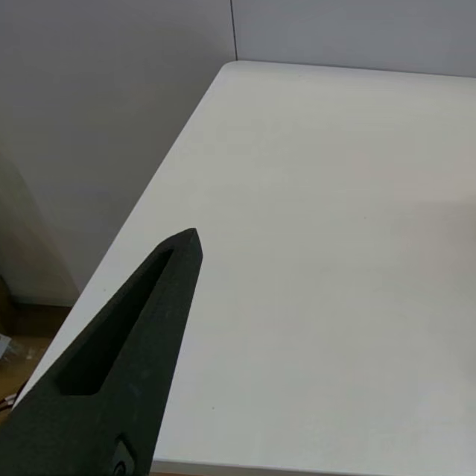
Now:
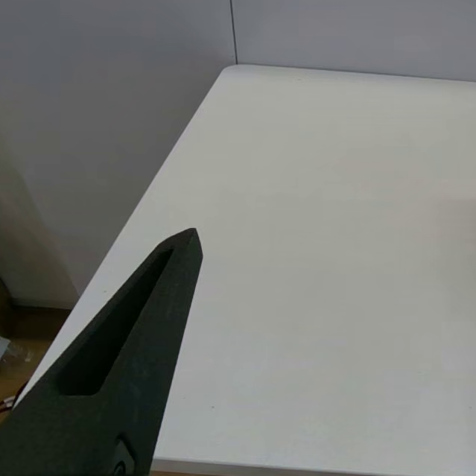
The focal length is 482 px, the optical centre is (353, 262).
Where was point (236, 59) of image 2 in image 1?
[236, 56]
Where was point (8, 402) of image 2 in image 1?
[9, 400]
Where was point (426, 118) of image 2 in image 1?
[426, 115]
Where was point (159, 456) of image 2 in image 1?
[157, 457]
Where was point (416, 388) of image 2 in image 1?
[416, 389]
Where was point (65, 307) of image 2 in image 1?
[65, 304]
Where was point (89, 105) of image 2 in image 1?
[88, 102]
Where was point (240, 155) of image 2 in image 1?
[240, 153]
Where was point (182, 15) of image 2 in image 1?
[181, 12]
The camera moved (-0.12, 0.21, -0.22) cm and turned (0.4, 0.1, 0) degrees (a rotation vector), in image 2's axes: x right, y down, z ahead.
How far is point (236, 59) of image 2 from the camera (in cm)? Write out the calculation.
Same point in image 1: (236, 56)
Lens distortion: small
Without the rotation = (236, 56) rotated by (-0.4, -0.1, 0) degrees = (235, 60)
Parallax in x = 235 − 236 = -1 px, too small to triangulate
Depth ≈ 69.8 cm
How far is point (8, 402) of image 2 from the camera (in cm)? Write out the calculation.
Same point in image 1: (9, 400)
Lens distortion: too large to triangulate
Depth ≈ 104.8 cm
